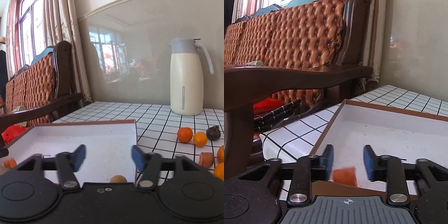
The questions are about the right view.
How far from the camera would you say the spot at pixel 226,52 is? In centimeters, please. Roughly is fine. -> approximately 133 cm
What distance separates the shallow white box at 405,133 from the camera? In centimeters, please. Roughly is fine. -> approximately 32 cm
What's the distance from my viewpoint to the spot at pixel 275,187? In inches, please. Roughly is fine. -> approximately 3 in
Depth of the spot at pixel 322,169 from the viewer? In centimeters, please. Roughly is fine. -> approximately 10 cm
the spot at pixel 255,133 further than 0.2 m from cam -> yes
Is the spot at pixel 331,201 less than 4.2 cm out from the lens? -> no
